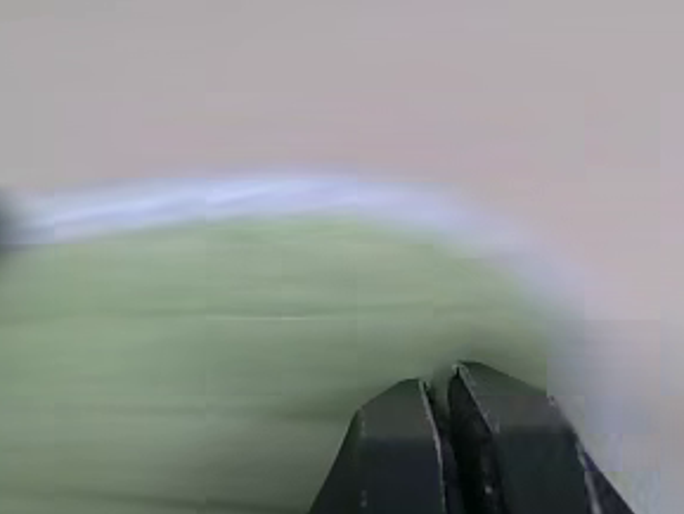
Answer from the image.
The spot at pixel column 488, row 406 nearer to the lens than the spot at pixel column 299, row 294?
(a) Yes
(b) No
=> a
The spot at pixel column 377, row 441 nearer to the lens than the spot at pixel column 379, row 285?
(a) Yes
(b) No
=> a
The spot at pixel column 550, row 389 nearer to the lens than the spot at pixel column 379, row 489?
(a) No
(b) Yes
=> a
How much is the distance from the spot at pixel column 299, row 294 to the spot at pixel column 379, row 489?
(a) 9.0 cm
(b) 17.7 cm
(c) 4.6 cm
(d) 2.3 cm
=> c
What's the z-distance of the spot at pixel column 557, row 361 from the camera?
(a) 19.9 cm
(b) 10.2 cm
(c) 5.2 cm
=> b
distance the spot at pixel column 550, row 389 and the spot at pixel column 488, row 406
=> 2.3 cm
